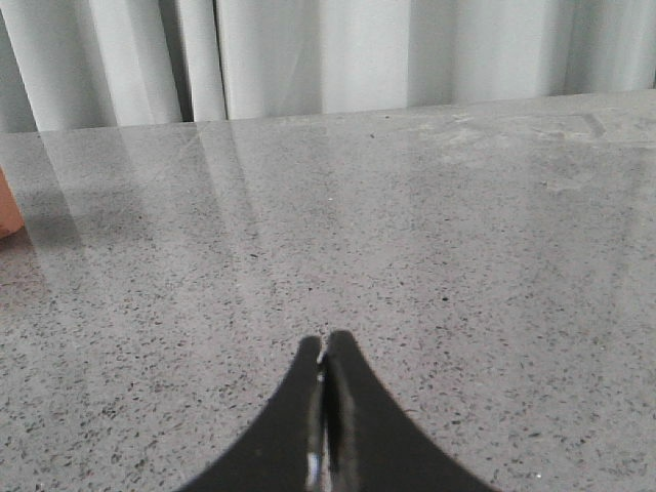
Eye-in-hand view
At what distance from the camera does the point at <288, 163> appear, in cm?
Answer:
48.5 centimeters
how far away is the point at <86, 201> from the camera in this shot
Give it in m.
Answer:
0.437 meters
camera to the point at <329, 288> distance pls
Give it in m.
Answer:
0.286 meters
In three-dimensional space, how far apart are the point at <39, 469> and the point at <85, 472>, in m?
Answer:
0.019 meters
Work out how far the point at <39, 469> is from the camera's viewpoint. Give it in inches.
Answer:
7.6 inches
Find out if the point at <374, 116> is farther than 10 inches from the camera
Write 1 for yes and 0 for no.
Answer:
1
